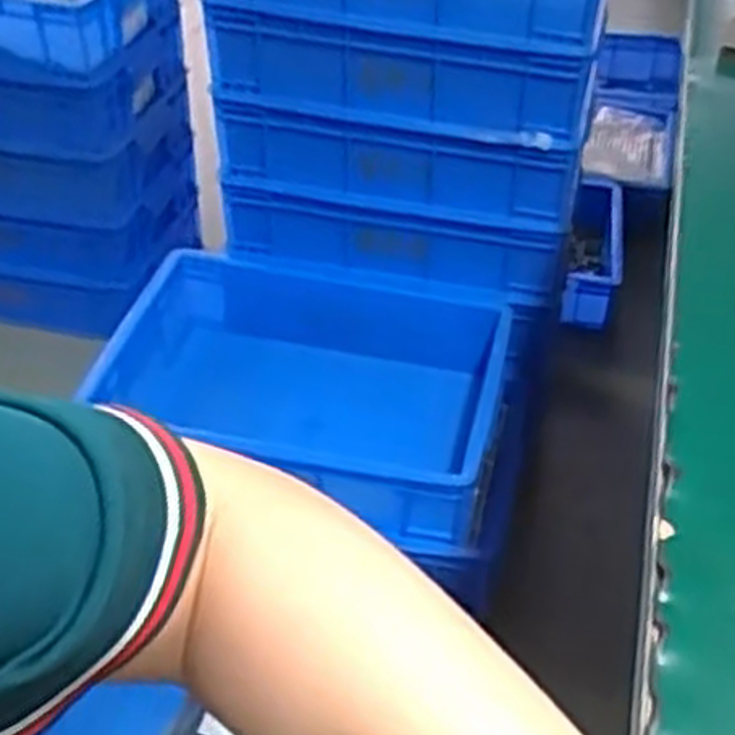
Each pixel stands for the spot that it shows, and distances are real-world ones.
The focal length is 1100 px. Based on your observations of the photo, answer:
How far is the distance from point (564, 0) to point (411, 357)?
1.479 feet

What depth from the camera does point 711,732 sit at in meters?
0.376

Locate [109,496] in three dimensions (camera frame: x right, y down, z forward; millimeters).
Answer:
(-67, 35, 303)

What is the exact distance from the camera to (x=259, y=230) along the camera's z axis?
4.242 ft

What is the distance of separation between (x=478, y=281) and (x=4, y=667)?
3.334 feet

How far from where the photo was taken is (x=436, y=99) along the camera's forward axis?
115.1cm

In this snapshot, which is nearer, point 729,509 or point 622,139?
point 729,509

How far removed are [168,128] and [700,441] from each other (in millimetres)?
1274

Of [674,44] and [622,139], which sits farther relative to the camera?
[674,44]

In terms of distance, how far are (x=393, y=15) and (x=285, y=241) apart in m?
0.299

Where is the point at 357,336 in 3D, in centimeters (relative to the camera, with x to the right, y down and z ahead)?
(-0.8, -3.6, 132.9)

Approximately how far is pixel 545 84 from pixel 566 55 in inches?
1.40

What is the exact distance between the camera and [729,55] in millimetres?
787

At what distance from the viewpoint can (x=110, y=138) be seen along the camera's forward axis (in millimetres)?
1486

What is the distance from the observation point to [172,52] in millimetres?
1623

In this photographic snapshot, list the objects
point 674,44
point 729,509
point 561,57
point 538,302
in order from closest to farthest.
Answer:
point 729,509 < point 561,57 < point 538,302 < point 674,44

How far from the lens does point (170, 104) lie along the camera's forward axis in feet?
5.398

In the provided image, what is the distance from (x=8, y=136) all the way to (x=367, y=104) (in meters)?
0.552

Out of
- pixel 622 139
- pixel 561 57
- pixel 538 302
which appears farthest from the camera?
pixel 622 139

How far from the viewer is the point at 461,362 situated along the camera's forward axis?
1.310 meters

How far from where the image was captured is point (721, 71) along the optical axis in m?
0.786

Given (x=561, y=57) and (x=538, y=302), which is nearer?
(x=561, y=57)

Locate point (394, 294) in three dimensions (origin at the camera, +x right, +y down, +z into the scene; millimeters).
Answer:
(35, -84, 1296)
